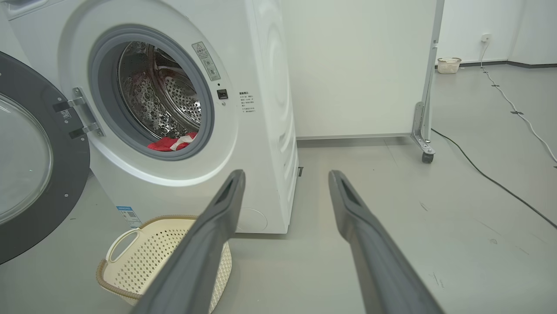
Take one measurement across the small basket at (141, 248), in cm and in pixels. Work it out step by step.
Real span: about 22.9 cm
Endpoints: (111, 292), (165, 216)
Apparent span = sqrt((165 - 111)^2 + (292 - 216)^2) = 93 px
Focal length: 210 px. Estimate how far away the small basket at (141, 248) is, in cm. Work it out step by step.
Distance = focal length * real span / apparent span = 210 * 22.9 / 93 = 51.7 cm
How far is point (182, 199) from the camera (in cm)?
63.9
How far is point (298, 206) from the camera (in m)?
0.805
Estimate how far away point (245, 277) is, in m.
0.589
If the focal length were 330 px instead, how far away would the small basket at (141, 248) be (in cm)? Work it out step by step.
Distance = focal length * real span / apparent span = 330 * 22.9 / 93 = 81.3 cm
